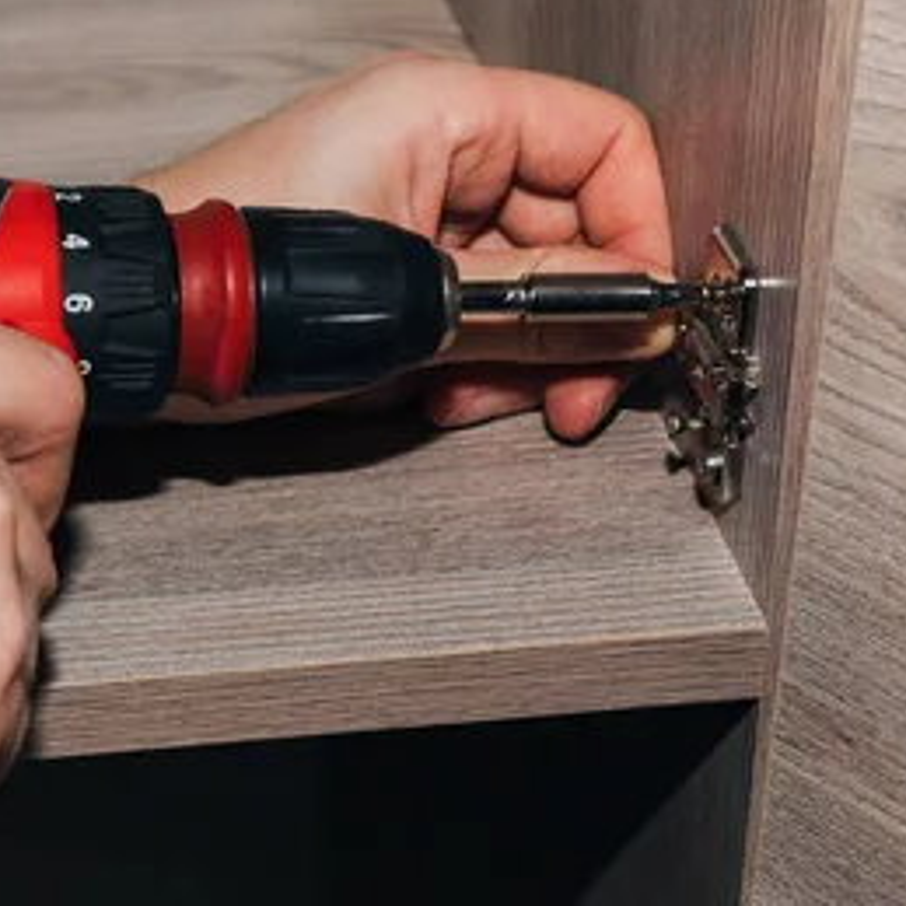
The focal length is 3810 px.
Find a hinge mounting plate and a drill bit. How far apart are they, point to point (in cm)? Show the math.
Hinge mounting plate: pixel (718, 372), depth ≈ 76.5 cm
Drill bit: pixel (578, 299), depth ≈ 78.0 cm
Offset in the image plane ≈ 3.0 cm
Depth offset = 78.0 - 76.5 = 1.5 cm
Straight-line distance = √(offset in the image plane² + depth offset²) = √(3.0² + 1.5²) = 3.4 cm
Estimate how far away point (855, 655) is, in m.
0.742
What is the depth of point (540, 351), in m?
0.812
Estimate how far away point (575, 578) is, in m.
0.781
